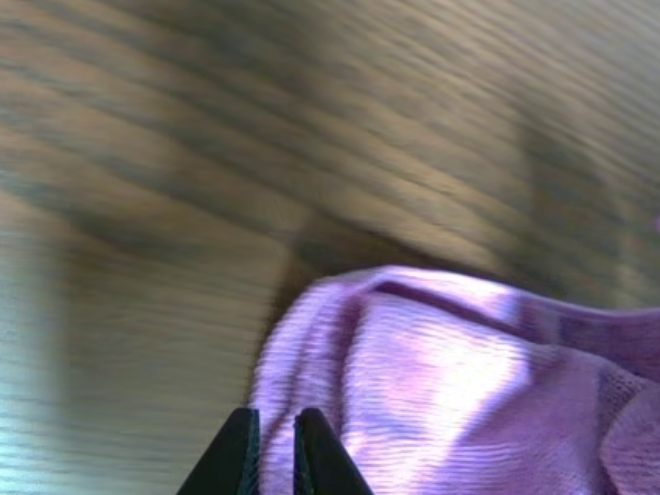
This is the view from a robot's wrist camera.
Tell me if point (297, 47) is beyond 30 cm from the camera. no
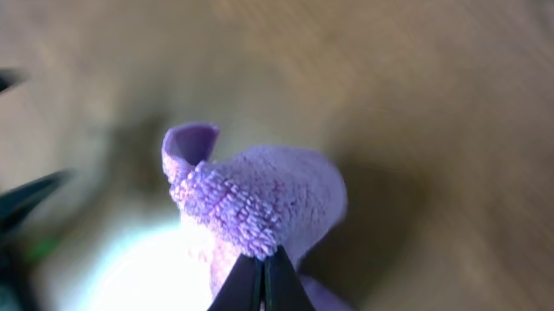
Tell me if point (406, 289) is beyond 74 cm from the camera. no
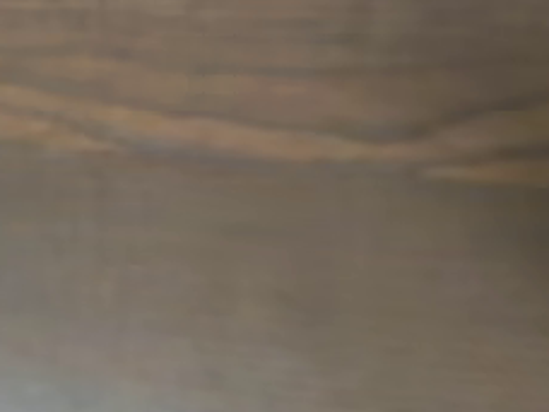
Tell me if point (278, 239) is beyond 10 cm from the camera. yes
